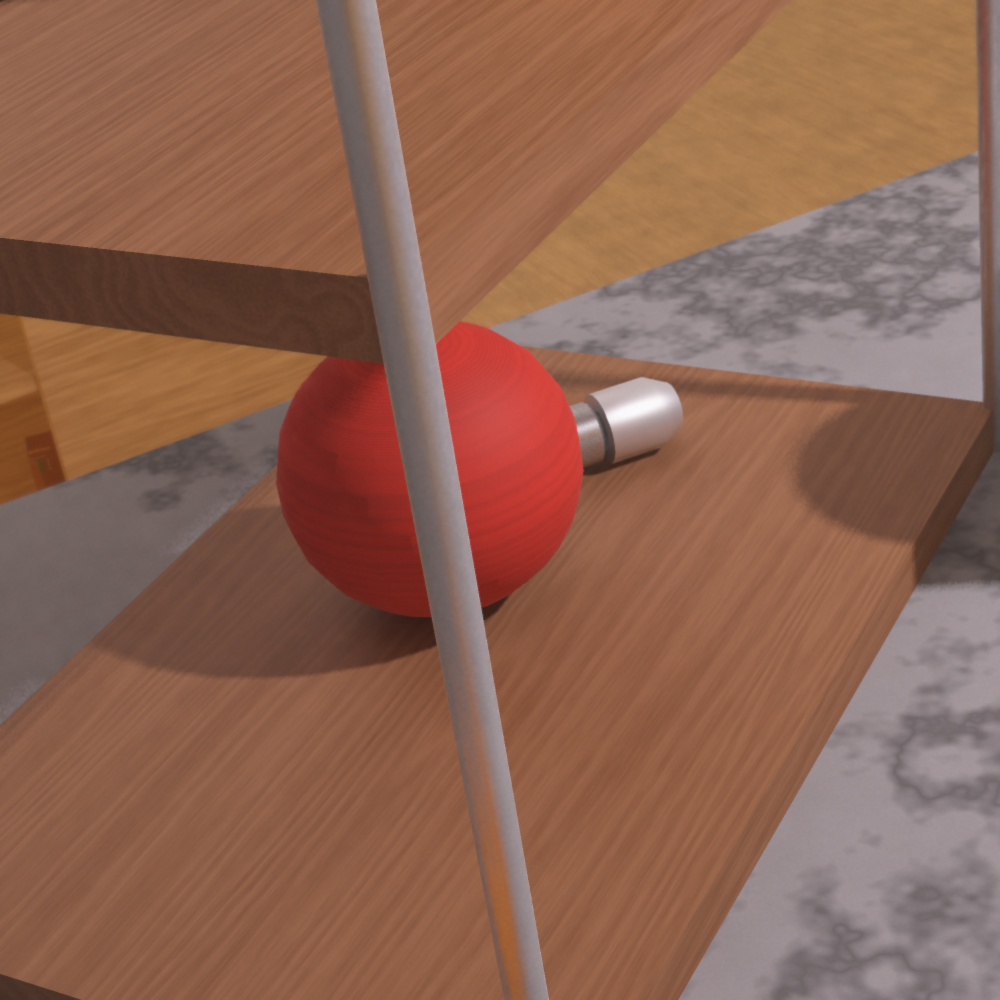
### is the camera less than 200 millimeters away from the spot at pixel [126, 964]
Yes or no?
no

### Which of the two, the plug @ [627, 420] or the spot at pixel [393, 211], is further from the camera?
the plug @ [627, 420]

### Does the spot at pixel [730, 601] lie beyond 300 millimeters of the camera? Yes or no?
yes

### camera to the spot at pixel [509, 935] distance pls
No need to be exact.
371 millimeters

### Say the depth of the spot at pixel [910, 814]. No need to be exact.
496 millimeters

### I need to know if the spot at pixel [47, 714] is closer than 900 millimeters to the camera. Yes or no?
yes

